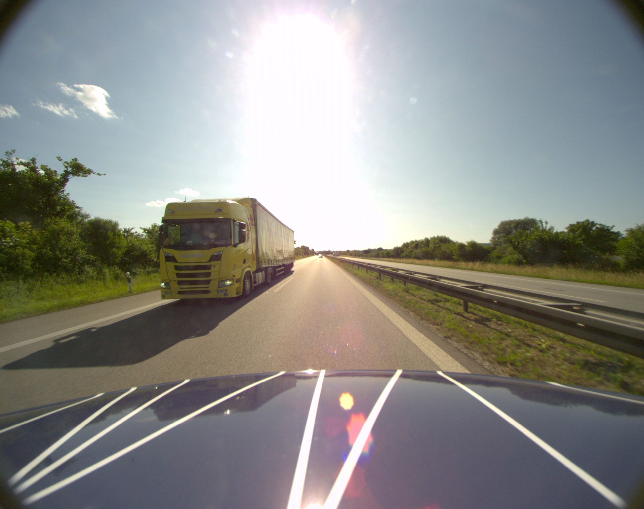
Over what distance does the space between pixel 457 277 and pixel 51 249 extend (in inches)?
909

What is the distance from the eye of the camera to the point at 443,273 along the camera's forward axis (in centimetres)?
1921

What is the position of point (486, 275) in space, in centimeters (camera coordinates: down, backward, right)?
(149, -1868, 1351)

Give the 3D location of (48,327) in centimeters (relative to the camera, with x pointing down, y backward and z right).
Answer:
(182, -586, -714)

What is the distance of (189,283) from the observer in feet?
23.7

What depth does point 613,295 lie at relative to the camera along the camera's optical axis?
373 inches

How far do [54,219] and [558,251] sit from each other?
41676mm

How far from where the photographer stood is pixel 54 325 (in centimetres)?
604

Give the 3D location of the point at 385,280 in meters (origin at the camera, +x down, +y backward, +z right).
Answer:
(1.34, -12.73, 3.49)

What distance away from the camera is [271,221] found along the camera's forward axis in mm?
13006

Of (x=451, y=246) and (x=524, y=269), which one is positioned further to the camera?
(x=451, y=246)

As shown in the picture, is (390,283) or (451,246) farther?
(451,246)

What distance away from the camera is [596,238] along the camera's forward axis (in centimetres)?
5598

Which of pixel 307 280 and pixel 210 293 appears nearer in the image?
pixel 210 293

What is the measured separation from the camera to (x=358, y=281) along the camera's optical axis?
1331 centimetres

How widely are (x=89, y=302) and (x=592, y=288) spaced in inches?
906

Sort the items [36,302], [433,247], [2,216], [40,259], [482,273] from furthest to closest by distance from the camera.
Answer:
[433,247] → [482,273] → [2,216] → [40,259] → [36,302]

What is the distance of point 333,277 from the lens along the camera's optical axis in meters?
16.0

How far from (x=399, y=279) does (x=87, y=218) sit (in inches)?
809

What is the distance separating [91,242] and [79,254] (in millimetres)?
1576

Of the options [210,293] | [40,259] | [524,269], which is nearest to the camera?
[210,293]

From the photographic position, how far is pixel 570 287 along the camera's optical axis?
38.7ft

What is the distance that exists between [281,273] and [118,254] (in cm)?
1000
